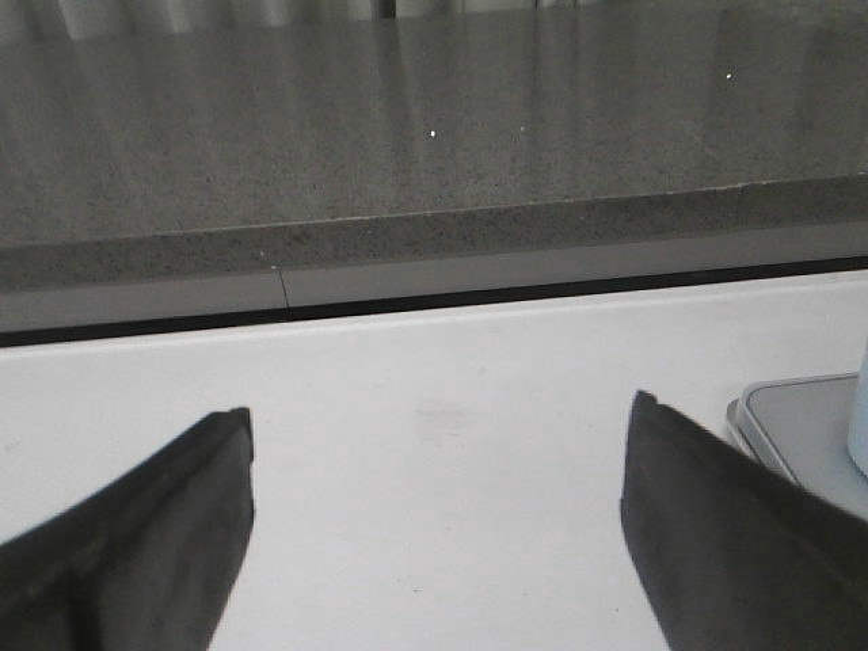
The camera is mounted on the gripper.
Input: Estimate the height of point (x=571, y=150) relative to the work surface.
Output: 9.3 cm
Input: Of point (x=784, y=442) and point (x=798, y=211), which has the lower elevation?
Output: point (x=784, y=442)
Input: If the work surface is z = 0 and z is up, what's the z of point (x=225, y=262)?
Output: 6.4 cm
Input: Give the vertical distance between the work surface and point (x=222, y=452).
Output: 27.2 cm
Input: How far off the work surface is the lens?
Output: 34.9 cm
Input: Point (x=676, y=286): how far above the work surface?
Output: 0.0 cm
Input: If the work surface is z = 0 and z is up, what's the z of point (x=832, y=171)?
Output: 9.6 cm
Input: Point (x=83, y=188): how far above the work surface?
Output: 9.2 cm
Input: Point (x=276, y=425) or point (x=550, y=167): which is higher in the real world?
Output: point (x=550, y=167)
